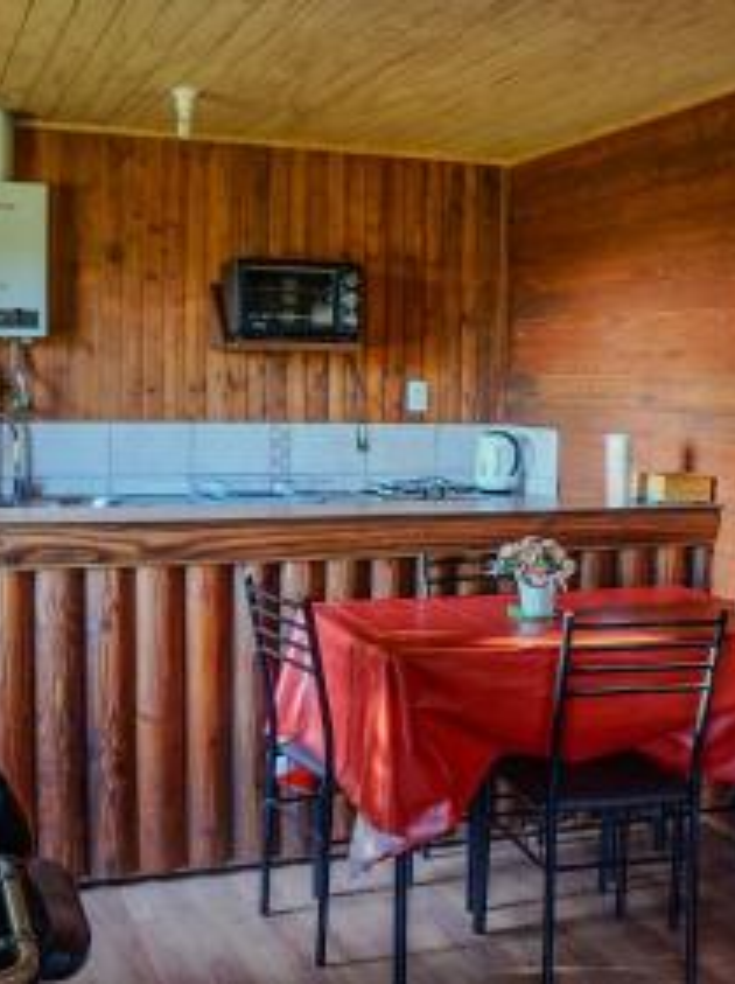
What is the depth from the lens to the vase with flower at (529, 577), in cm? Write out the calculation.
Opposite edges: (533, 535), (533, 622)
True size across the view ≈ 22.1 cm
Size in pixels = 622 - 535 = 87 px
Focal length ≈ 1410 px
Distance from the camera = focal length × true size / size in pixels = 1410 × 22.1 / 87 = 358.2 cm
